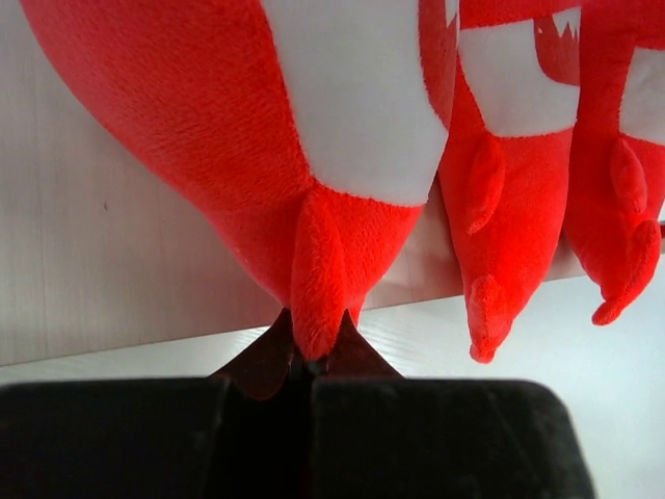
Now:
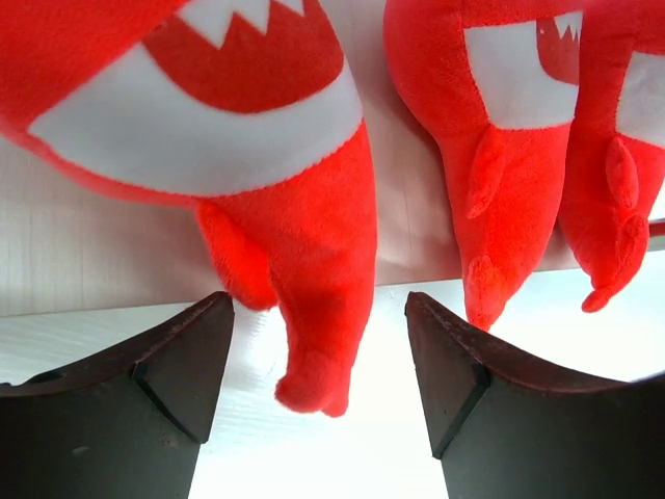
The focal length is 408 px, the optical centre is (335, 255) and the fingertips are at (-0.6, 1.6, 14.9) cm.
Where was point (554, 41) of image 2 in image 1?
[553, 40]
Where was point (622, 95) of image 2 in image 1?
[625, 93]
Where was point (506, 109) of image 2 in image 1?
[504, 116]
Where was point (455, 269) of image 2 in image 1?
[456, 286]
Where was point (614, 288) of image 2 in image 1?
[626, 299]
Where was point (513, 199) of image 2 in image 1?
[515, 210]
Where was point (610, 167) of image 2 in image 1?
[615, 171]
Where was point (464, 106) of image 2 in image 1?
[459, 114]
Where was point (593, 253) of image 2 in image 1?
[602, 262]
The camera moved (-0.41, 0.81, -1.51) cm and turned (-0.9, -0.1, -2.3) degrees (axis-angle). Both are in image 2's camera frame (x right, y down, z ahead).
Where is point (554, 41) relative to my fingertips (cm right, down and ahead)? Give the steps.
In image 1: (553, 40)
Lens distortion: small
Corrected for the turn = (553, 40) rotated by (0.9, 0.1, 2.3) degrees = (564, 41)
Disparity in x = 564 − 554 = 10 px
Pixels from centre = 564 − 335 = 229 px
Depth = (focal length × move right − pixels from centre × move ahead) ÷ disparity = (408 × (-0.41) − 229 × (-1.51)) ÷ 10 = (-167.28 − (-345.79)) ÷ 10 = 178.51 ÷ 10 = 17.9 cm
Right of the camera = (x − centre x) × depth ÷ focal length = (554 − 335) × 17.9 ÷ 408 = 9.6 cm
Down from the camera = (y − centre y) × depth ÷ focal length = (41 − 255) × 17.9 ÷ 408 = -9.4 cm
Offset = (right, down, depth) − fingertips = (9.6, -9.4, 17.9) − (-0.6, 1.6, 14.9) = (10.2, -11.0, 3.0) cm
Between the fingers? no
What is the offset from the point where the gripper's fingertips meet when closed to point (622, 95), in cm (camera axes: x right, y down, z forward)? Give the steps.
In image 1: (625, 93)
Lens distortion: small
Corrected for the turn = (625, 93) rotated by (0.9, 0.1, 2.3) degrees = (634, 97)
Disparity in x = 634 − 622 = 12 px
Pixels from centre = 634 − 335 = 299 px
Depth = (focal length × move right − pixels from centre × move ahead) ÷ disparity = (408 × (-0.41) − 299 × (-1.51)) ÷ 12 = (-167.28 − (-451.49)) ÷ 12 = 284.21 ÷ 12 = 23.7 cm
Right of the camera ≈ 16.9 cm
Down from the camera ≈ -9.4 cm
Offset = (right, down, depth) − fingertips = (16.9, -9.4, 23.7) − (-0.6, 1.6, 14.9) = (17.5, -11.0, 8.8) cm
Between the fingers? no
